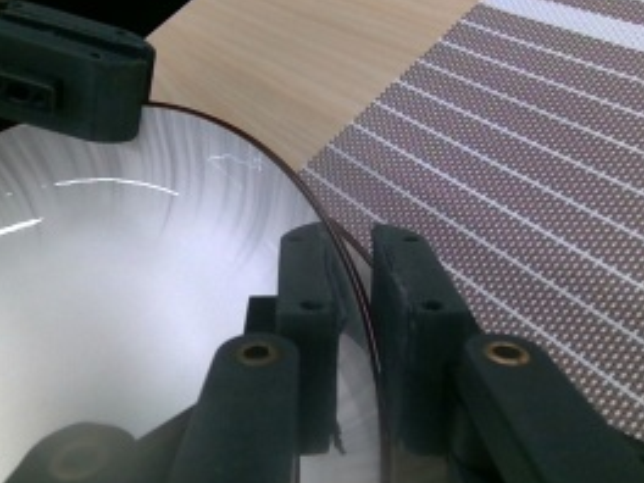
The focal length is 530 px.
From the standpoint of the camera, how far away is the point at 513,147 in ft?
0.573

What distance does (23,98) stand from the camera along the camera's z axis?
4.98 inches

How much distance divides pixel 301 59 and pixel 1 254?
0.472 feet

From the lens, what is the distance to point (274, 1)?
0.878 ft

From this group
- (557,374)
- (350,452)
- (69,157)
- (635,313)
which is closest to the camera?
(557,374)

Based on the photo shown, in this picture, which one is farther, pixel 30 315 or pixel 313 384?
pixel 30 315

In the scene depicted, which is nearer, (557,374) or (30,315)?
(557,374)

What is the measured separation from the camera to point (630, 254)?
14.5 cm

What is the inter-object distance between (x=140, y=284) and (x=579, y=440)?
5.68 inches

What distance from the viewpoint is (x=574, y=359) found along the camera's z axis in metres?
0.135

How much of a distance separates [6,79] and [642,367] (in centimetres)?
16.7

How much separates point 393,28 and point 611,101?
0.094 m

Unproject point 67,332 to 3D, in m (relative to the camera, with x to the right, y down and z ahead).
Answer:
(-0.085, 0.030, 0.172)

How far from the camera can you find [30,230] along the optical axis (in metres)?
0.170

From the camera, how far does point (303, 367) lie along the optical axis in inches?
2.97

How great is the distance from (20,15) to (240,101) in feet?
0.356

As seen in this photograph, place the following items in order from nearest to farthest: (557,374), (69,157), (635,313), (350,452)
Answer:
1. (557,374)
2. (350,452)
3. (635,313)
4. (69,157)

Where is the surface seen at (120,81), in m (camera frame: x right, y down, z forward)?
(-0.051, -0.040, 0.130)

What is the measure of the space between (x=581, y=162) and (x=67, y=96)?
0.484 feet

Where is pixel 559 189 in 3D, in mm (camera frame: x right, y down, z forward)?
(71, -16, 161)

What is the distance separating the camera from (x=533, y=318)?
143 millimetres

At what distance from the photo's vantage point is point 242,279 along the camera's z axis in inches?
6.24

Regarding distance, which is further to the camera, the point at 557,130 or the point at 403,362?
the point at 557,130
